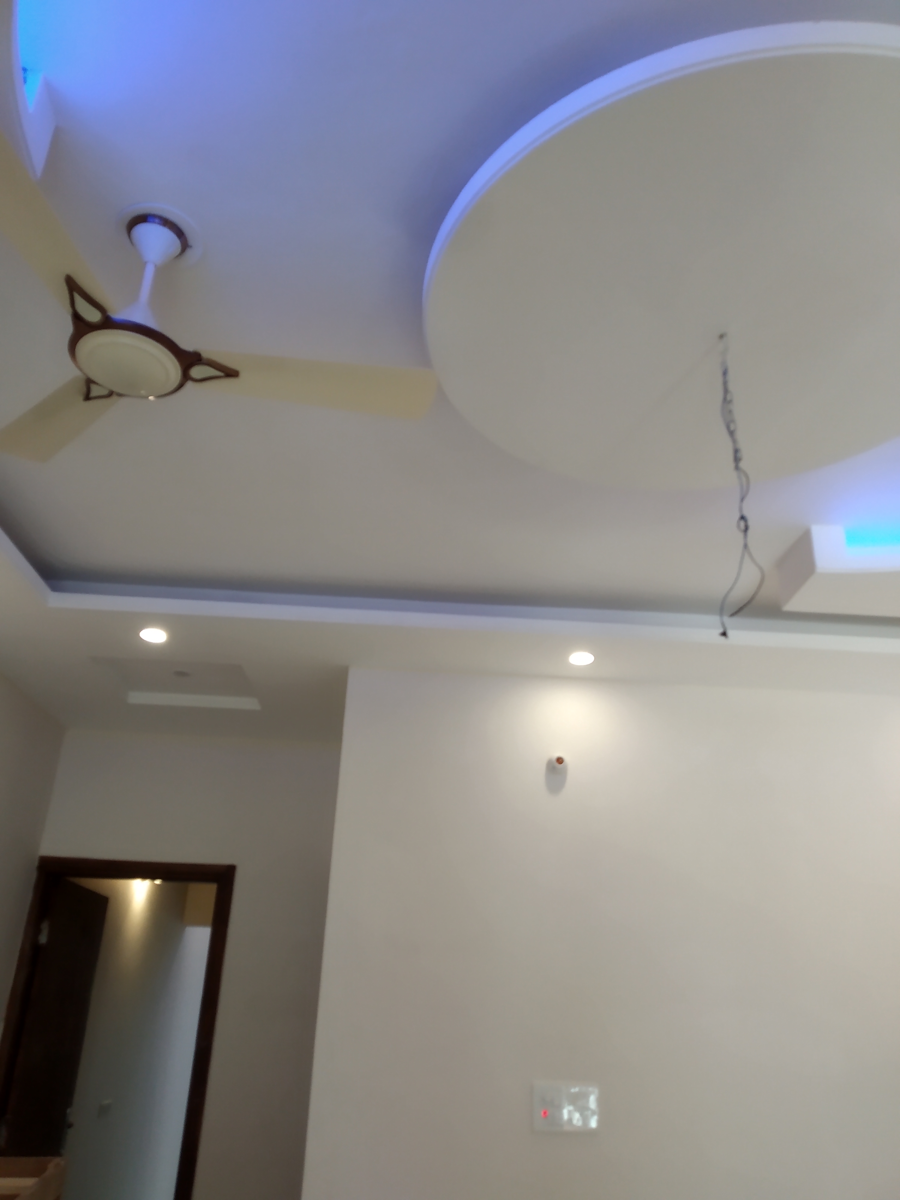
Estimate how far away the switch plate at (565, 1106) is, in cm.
312.7
